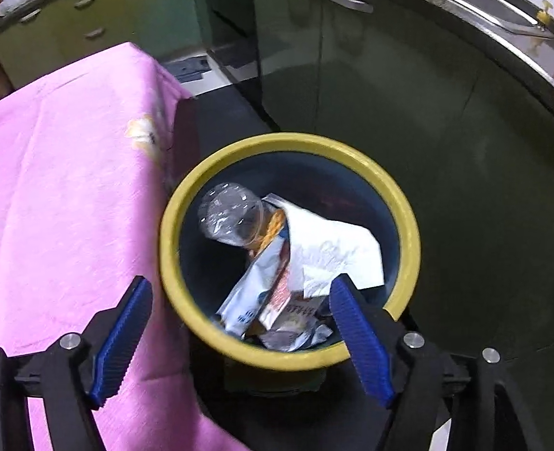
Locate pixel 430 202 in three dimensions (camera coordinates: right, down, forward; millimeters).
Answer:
(317, -41, 551)

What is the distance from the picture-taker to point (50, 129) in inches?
10.29

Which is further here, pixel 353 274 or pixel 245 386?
pixel 245 386

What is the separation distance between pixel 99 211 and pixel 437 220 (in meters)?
0.584

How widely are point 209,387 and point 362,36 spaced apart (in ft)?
3.160

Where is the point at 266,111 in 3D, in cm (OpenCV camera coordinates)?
(-3.9, -48.8, 121.1)

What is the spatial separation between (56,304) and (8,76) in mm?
1937

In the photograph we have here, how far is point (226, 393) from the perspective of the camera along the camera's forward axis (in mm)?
755

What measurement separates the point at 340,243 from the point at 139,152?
20.6cm

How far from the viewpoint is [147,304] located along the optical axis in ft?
0.346

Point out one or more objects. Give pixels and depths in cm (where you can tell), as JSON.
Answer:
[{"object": "clear plastic bottle", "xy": [233, 219]}, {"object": "table", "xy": [72, 159], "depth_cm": 23.9}, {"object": "white tissue", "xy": [332, 248], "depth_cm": 27.1}, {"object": "trash bin", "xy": [182, 198], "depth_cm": 27.1}]

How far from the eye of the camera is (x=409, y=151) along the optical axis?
1.800 feet

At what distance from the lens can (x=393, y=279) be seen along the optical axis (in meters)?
0.257

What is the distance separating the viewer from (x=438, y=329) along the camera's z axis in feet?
2.167

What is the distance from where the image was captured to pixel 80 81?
0.976 feet

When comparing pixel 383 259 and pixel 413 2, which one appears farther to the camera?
pixel 413 2

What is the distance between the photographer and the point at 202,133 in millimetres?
1271

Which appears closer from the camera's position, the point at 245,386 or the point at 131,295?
the point at 131,295
